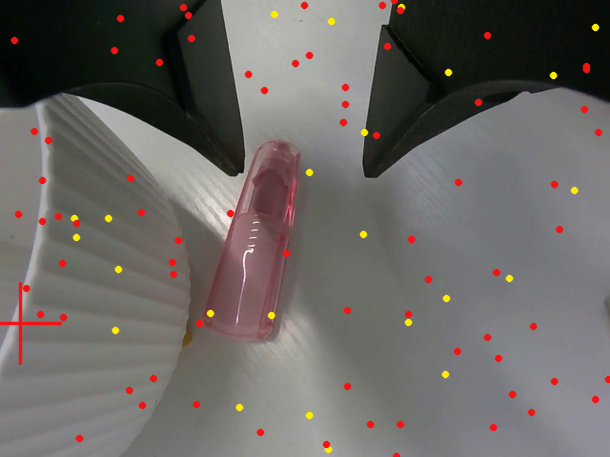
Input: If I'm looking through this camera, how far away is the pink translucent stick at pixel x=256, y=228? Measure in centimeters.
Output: 15.3 centimetres
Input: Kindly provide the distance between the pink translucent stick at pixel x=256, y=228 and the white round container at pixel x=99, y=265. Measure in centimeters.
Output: 7.6 centimetres
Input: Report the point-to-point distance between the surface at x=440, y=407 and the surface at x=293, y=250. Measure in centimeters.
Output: 8.0 centimetres
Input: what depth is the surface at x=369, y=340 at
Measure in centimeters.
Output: 14.3 centimetres
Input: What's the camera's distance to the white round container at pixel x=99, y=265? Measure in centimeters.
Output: 8.3 centimetres
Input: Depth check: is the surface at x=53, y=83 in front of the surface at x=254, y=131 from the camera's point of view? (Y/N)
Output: Y
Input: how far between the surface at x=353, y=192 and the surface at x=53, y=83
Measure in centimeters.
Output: 13.2 centimetres
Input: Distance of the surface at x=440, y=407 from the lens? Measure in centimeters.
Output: 13.3 centimetres
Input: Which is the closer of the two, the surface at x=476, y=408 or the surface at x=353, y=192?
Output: the surface at x=476, y=408
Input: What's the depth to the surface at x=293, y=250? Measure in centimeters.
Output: 15.6 centimetres
